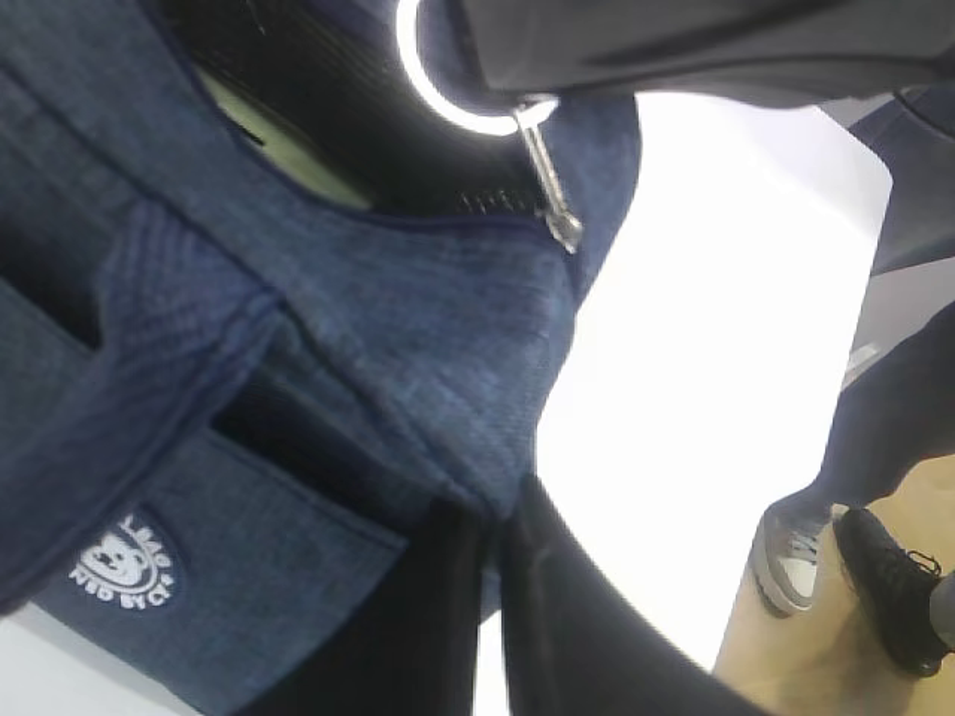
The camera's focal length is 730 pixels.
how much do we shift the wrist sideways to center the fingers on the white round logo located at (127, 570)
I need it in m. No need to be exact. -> Left: 0.07 m.
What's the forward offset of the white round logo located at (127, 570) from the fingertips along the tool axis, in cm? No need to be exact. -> ~2 cm.
